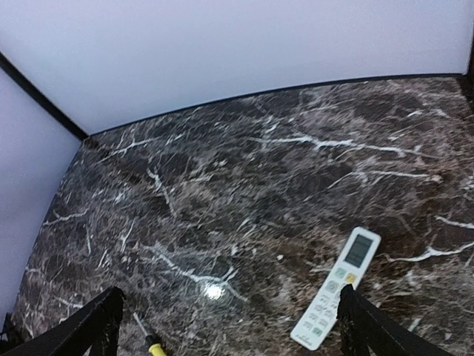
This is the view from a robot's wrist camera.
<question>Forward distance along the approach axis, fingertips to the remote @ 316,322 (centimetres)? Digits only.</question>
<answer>8.3</answer>
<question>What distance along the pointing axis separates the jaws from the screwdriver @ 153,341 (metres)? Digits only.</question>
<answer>0.112</answer>
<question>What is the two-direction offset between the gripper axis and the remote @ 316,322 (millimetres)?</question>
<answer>right by 94, then down by 155</answer>
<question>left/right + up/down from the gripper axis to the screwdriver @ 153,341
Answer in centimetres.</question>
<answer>left by 11.2, then down by 25.8</answer>
